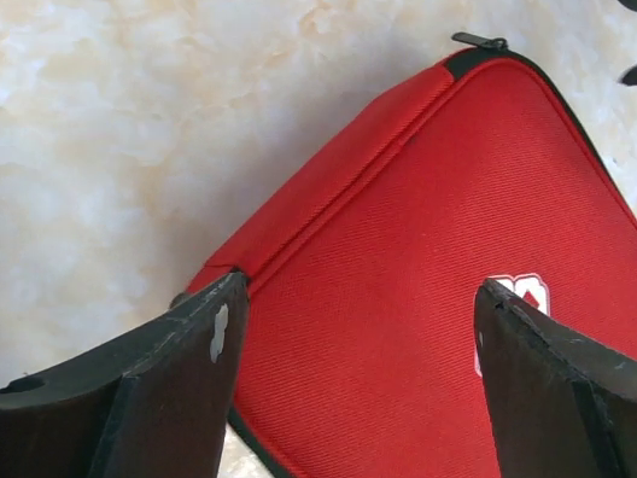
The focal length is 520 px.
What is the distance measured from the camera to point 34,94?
27.8 centimetres

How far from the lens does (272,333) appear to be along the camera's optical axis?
225mm

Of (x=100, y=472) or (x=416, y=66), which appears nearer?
(x=100, y=472)

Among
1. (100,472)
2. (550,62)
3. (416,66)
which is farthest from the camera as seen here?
(550,62)

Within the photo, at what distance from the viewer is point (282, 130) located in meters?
0.332

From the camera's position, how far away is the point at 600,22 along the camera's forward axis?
0.462m

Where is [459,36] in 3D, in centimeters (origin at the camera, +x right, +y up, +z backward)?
(10.9, 15.6, -39.0)

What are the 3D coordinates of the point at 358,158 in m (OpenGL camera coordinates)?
(0.020, 0.038, -0.245)

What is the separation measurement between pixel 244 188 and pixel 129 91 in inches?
3.29

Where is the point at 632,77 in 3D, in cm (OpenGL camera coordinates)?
(18.4, 9.4, -28.8)

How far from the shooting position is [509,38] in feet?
1.359

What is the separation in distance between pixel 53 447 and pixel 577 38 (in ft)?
1.675

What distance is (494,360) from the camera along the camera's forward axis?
4.92 inches

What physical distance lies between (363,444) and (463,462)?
0.180ft

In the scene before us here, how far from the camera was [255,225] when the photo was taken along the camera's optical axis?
0.828 feet

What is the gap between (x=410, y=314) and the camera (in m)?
0.247

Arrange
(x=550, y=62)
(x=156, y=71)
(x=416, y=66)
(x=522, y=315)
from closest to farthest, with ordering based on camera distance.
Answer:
1. (x=522, y=315)
2. (x=156, y=71)
3. (x=416, y=66)
4. (x=550, y=62)

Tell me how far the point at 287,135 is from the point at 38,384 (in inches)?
10.64

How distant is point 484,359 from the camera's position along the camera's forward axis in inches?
5.29

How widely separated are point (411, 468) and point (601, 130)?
14.37 inches

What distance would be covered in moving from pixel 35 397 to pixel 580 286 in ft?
0.950

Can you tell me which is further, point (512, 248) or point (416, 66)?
point (416, 66)

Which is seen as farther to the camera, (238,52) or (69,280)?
(238,52)
